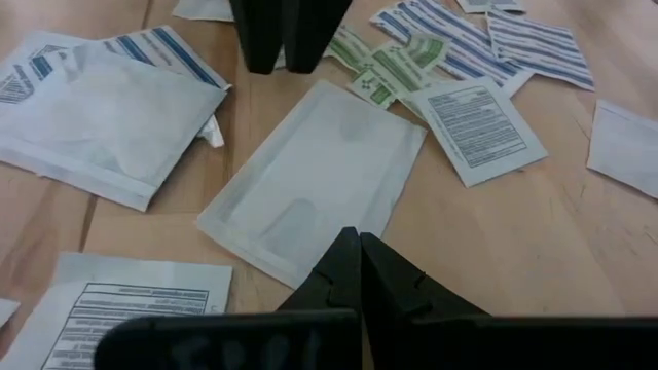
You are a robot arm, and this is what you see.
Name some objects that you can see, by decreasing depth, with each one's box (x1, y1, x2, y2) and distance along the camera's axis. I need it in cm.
blue striped bandage packet: [487, 9, 594, 91]; 19.6 cm
blue striped bandage packet: [370, 0, 533, 97]; 17.9 cm
blue striped bandage packet: [31, 26, 230, 90]; 15.1 cm
white gauze packet: [197, 81, 426, 288]; 13.0 cm
white gauze packet: [0, 44, 226, 211]; 12.2 cm

